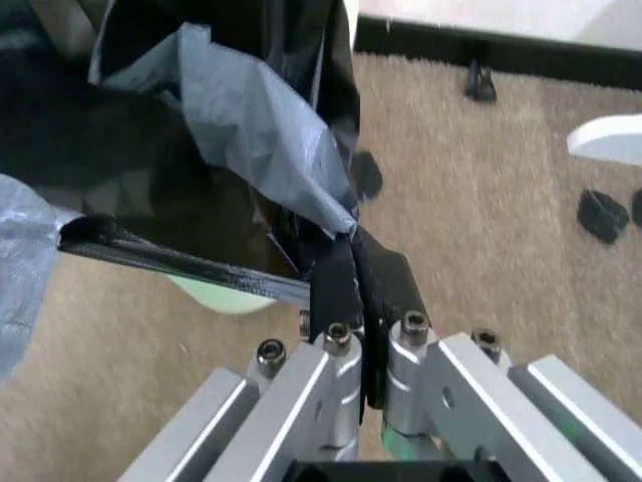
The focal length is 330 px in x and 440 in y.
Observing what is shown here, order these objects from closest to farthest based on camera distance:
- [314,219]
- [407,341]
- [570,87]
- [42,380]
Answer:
[407,341] → [314,219] → [42,380] → [570,87]

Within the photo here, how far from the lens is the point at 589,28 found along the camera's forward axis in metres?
0.470

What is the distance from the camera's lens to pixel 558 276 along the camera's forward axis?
435mm

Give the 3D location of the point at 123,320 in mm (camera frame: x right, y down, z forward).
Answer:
(-244, 73, 411)

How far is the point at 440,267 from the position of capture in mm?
437

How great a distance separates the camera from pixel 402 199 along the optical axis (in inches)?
18.39

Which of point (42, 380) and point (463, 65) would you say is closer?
point (42, 380)

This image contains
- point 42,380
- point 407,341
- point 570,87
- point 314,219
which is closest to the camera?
point 407,341

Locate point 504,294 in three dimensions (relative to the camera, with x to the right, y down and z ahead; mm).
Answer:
(246, 51, 428)

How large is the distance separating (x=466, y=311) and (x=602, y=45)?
37.5 cm

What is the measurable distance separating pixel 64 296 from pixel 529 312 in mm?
602

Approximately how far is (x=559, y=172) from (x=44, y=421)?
728 millimetres

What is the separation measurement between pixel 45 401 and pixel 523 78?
2.487ft

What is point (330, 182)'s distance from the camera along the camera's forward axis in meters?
0.139

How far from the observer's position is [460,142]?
496 millimetres

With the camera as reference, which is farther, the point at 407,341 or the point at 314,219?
the point at 314,219

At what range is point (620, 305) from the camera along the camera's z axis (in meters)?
0.423

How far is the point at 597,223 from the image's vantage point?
1.482ft

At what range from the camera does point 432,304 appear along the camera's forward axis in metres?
0.422

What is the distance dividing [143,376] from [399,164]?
40.1 cm

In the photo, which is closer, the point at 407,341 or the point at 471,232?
the point at 407,341

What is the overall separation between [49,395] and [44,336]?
0.056 metres

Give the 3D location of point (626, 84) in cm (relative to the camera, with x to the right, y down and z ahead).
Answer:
(48.5, -18.6, 50.8)
